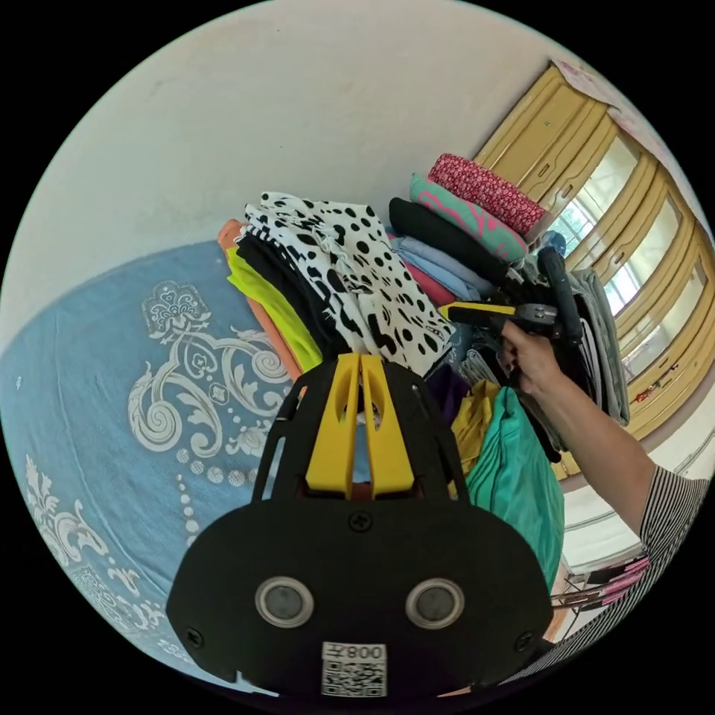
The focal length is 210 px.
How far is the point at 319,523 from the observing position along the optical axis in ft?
0.150

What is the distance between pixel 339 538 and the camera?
4.3 centimetres

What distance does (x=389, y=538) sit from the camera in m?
0.043
